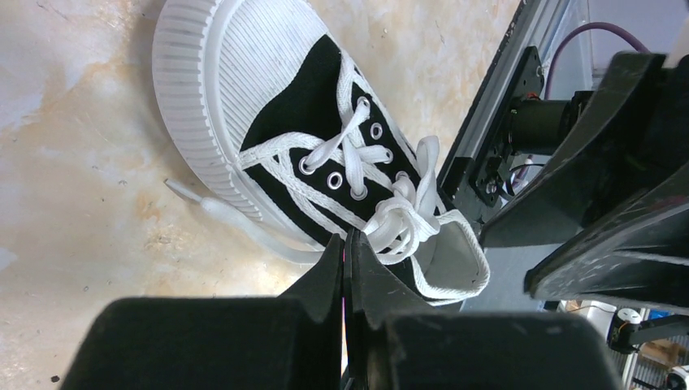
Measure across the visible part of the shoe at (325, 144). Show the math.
True size ~ 9.7 cm
Endpoints: (239, 227), (376, 96)
Size in pixels = sqrt((376 - 239)**2 + (227 - 96)**2) = 190 px
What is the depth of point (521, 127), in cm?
39.2
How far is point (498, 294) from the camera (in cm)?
51.3
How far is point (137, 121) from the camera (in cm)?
15.2
